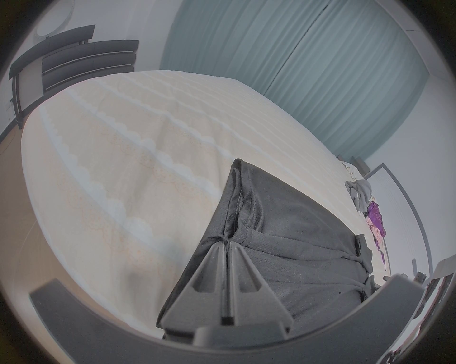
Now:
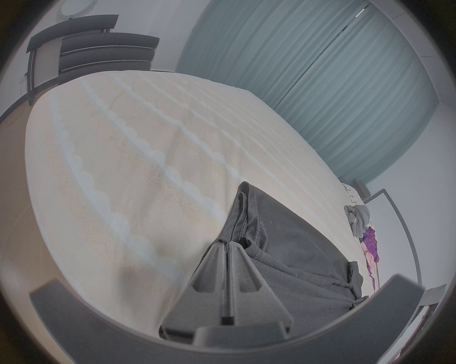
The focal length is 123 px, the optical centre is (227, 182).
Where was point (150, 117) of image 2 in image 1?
[138, 111]
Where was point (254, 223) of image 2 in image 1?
[250, 197]
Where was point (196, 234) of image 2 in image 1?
[192, 211]
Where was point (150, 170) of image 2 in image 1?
[142, 157]
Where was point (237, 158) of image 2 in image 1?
[228, 139]
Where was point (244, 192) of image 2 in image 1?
[236, 168]
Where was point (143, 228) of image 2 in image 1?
[138, 210]
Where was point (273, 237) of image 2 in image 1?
[272, 210]
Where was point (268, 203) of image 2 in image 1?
[263, 177]
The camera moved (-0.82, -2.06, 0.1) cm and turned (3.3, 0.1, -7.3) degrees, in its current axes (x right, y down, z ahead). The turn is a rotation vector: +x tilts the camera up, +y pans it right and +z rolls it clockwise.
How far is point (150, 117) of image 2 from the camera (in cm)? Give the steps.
Same point in image 1: (138, 111)
Lens distortion: too large to triangulate
Depth ≈ 16.6 cm
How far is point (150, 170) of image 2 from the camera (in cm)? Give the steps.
Same point in image 1: (142, 157)
Lens distortion: too large to triangulate
Depth ≈ 12.1 cm
